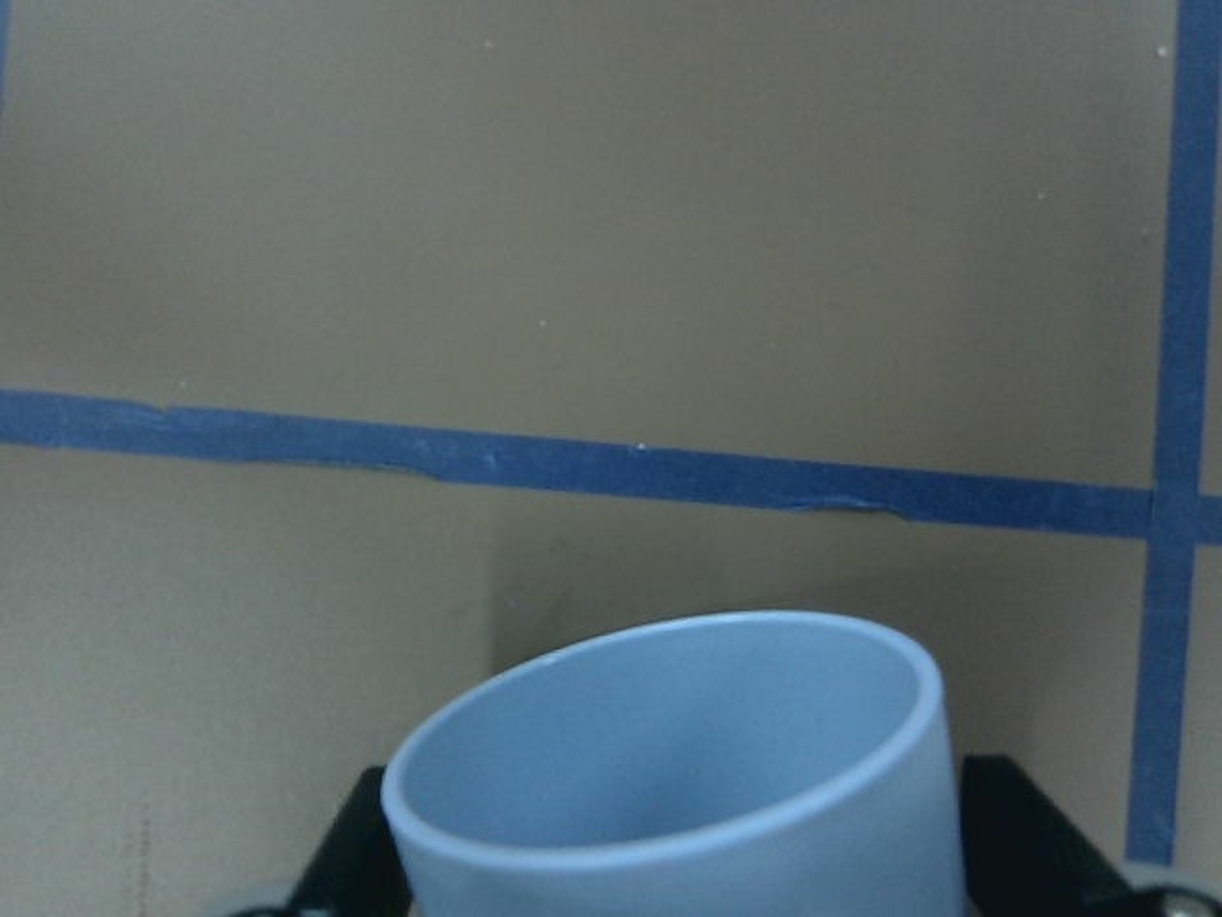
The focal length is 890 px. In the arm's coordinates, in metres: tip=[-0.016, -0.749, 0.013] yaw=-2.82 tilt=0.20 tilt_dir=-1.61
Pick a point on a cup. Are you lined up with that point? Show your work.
Cup: pixel (739, 763)
Going straight down, the gripper lands at: (681, 780)
Gap right in the image ~ 0.009 m
Gap up in the image ~ 0.005 m
Image right, in the arm's axes = (cos(yaw), sin(yaw)) = (cos(-2.82), sin(-2.82)) = (-0.949, -0.316)
Image up, in the arm's axes = (-sin(yaw), cos(yaw)) = (0.316, -0.949)
Move = gap right * image right + gap up * image up = 0.009 * (-0.949, -0.316) + 0.005 * (0.316, -0.949) = (-0.007, -0.008) m
Target = tip + move = (-0.016, -0.749) + (-0.007, -0.008) = (-0.023, -0.757) m
Length of the move = sqrt((-0.007)**2 + (-0.008)**2) = 0.011 m
Lined up (within 0.02 m)? 0.011 < 0.02, so yes
